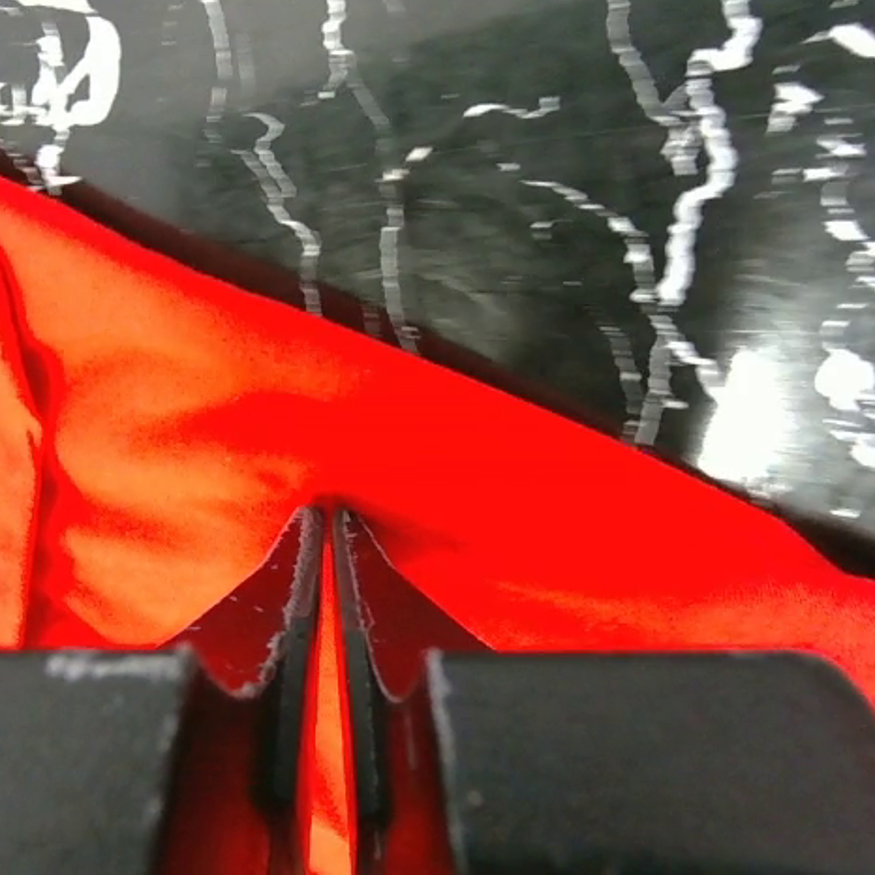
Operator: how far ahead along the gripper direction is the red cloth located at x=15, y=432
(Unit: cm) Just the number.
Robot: 2.8
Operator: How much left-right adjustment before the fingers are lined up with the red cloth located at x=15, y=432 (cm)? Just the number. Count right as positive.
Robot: -7.2
